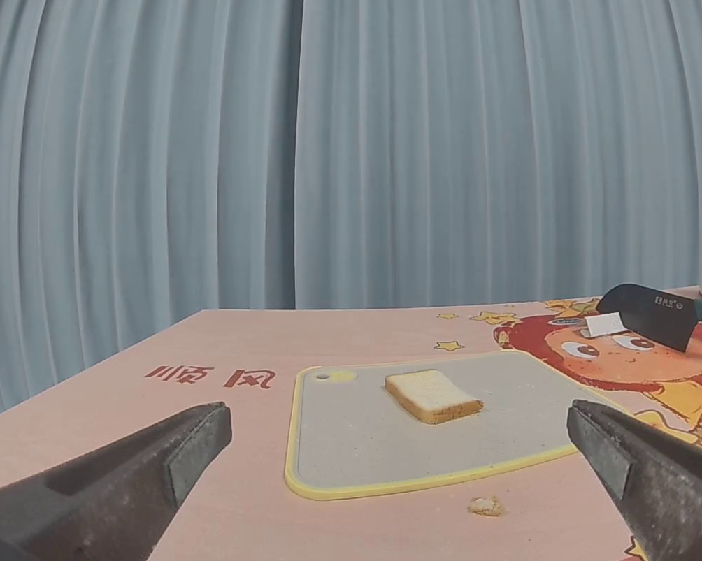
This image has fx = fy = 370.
what depth is point (276, 291) at
Give it in millimeters.
=> 1192 mm
Point (693, 274) — depth, in millimeters?
=> 1144 mm
distance from camera to point (277, 298), in millimeters?
=> 1197 mm
distance from camera to point (461, 10), in millimeters?
=> 1049 mm
Distance of point (596, 245) from the lens, in millimeters?
=> 1149 mm
